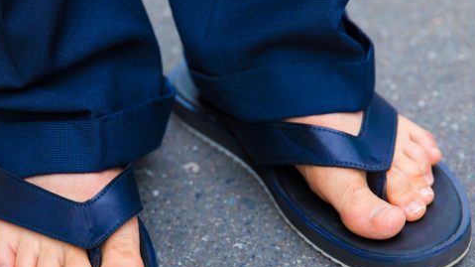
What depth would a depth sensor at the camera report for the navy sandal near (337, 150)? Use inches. 27.8 in.
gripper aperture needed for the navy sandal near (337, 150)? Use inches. 4.1 in.
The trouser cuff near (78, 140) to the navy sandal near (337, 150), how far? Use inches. 6.5 in.
